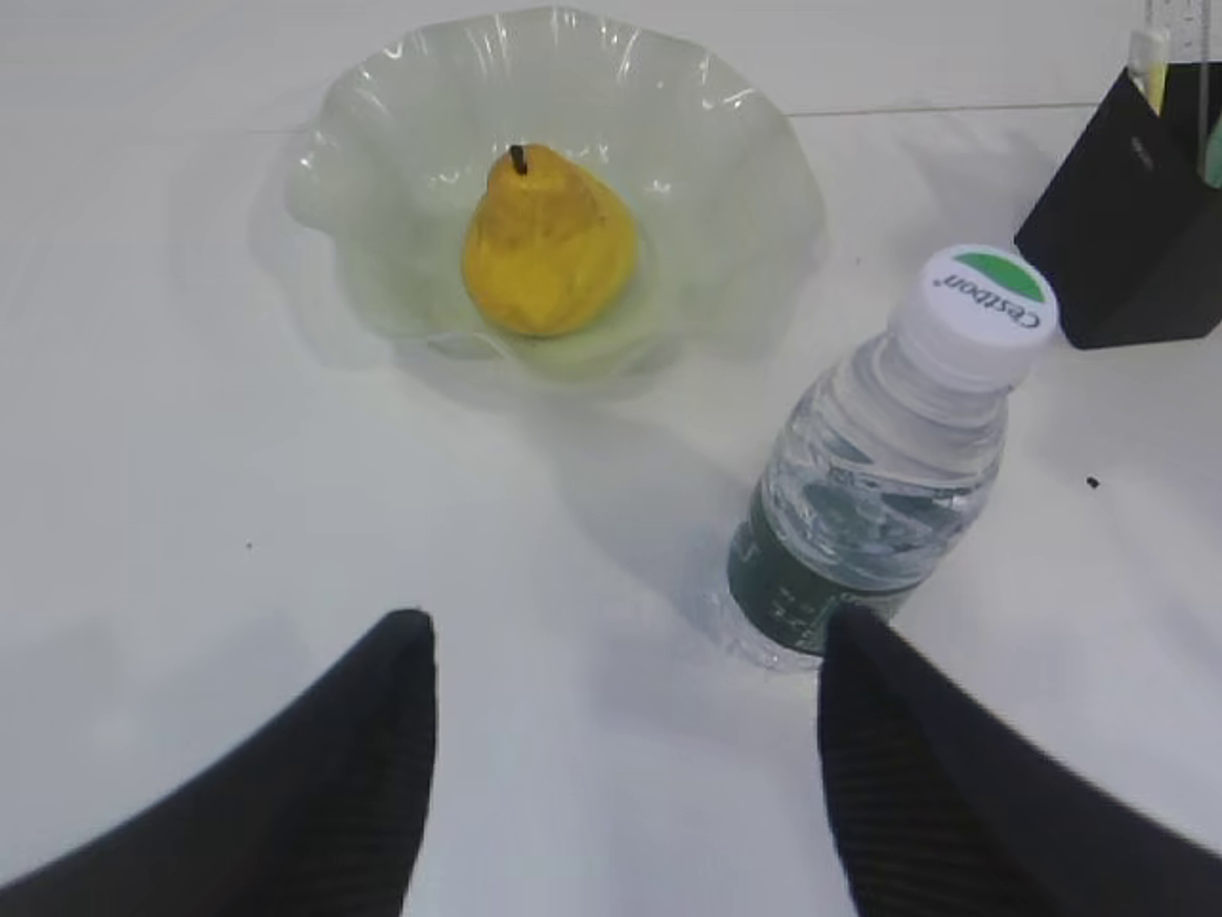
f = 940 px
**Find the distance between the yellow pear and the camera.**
Around 36.1 centimetres

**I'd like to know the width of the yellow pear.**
Around 6.9 centimetres

